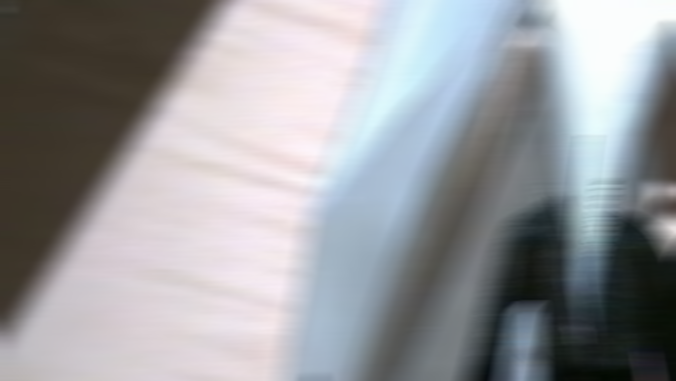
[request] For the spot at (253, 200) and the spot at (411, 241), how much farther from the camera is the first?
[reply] 5.7 inches
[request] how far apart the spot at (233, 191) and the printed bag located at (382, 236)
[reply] 5.8 inches
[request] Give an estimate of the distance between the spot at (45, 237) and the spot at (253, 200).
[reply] 2.6 inches
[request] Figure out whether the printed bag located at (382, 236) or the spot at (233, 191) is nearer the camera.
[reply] the printed bag located at (382, 236)
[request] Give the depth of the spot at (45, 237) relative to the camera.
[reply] 11.6 inches
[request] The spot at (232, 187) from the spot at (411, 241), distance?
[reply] 6.1 inches
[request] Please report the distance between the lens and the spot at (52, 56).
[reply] 12.7 inches
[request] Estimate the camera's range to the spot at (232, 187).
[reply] 11.4 inches
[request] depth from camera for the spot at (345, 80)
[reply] 11.7 inches
